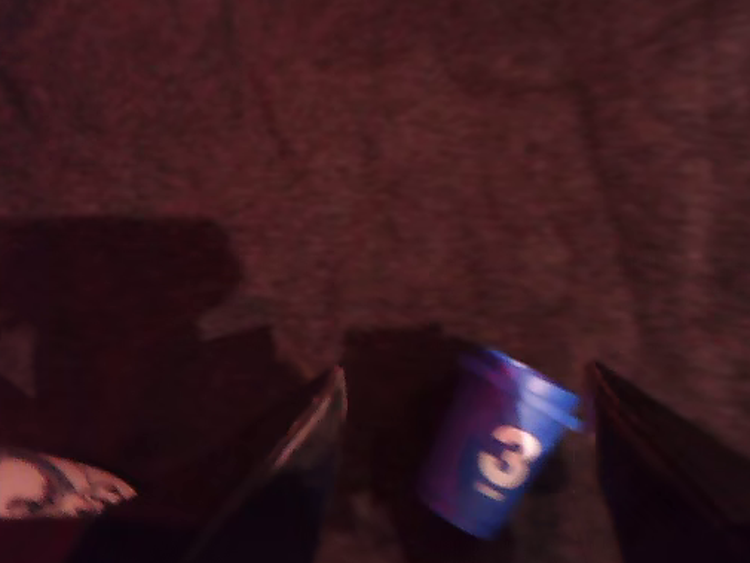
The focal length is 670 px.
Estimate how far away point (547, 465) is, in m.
0.189
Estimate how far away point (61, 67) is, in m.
0.259
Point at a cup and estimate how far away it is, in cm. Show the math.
Pixel: (510, 416)
Endpoints: (446, 518), (533, 372)
Span in pixels = √((533 − 446)² + (518 − 372)²) = 170 px
Actual span ≈ 4.3 cm
Depth = focal length × actual span ÷ span in pixels = 670 × 4.3 ÷ 170 = 16.9 cm
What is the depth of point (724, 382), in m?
0.190
